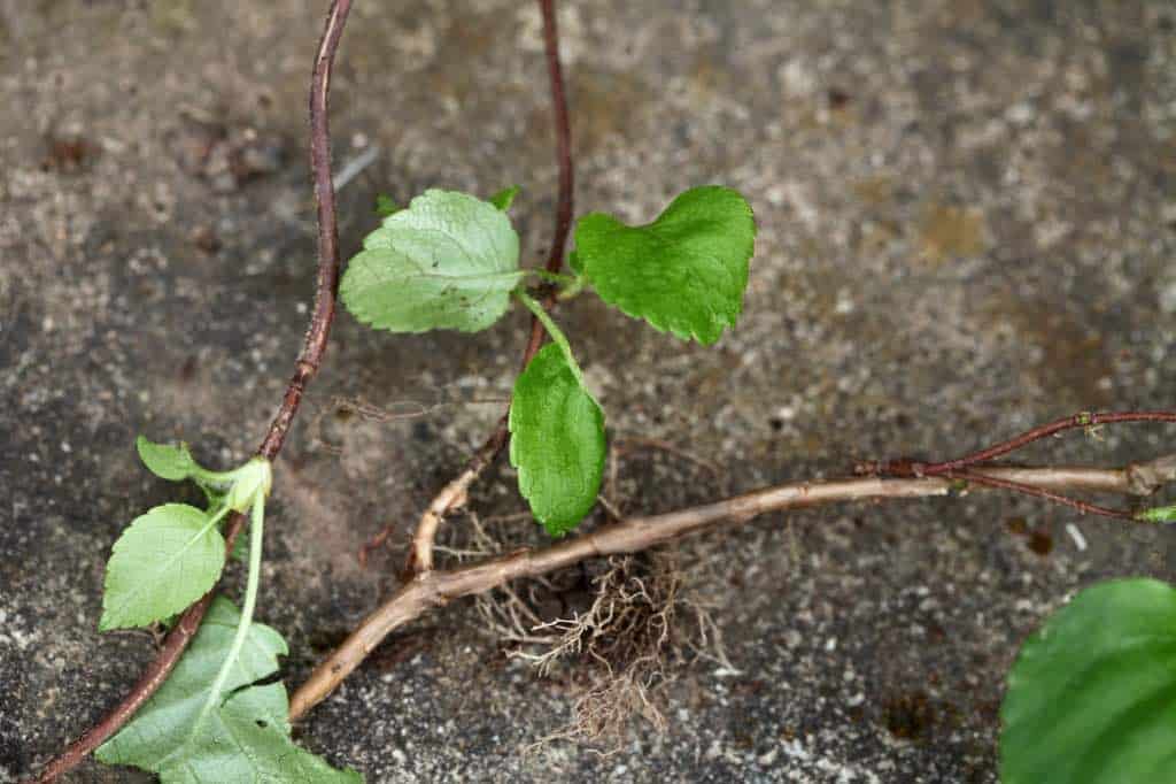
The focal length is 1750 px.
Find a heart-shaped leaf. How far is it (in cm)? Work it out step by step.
Pixel: (556, 442)
Edge pixels: (547, 345), (566, 531)
Size in the image = √((566 − 547)² + (531 − 345)²) = 187 px
Actual size ≈ 3.7 cm
Depth = focal length × actual size / size in the image = 1750 × 3.7 / 187 = 34.6 cm
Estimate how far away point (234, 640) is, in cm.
35.1
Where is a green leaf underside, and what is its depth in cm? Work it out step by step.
Pixel: (227, 727)
Edge pixels: (95, 752), (356, 774)
Size in the image = √((356 − 95)² + (774 − 752)²) = 262 px
Actual size ≈ 5.3 cm
Depth = focal length × actual size / size in the image = 1750 × 5.3 / 262 = 35.4 cm
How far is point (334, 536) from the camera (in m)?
0.380
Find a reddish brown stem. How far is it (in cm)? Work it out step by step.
Pixel: (1038, 493)
Edge pixels: (939, 475), (1135, 520)
Size in the image = √((1135 − 939)² + (520 − 475)²) = 201 px
Actual size ≈ 4.2 cm
Depth = focal length × actual size / size in the image = 1750 × 4.2 / 201 = 36.6 cm
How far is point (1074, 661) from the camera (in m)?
0.319
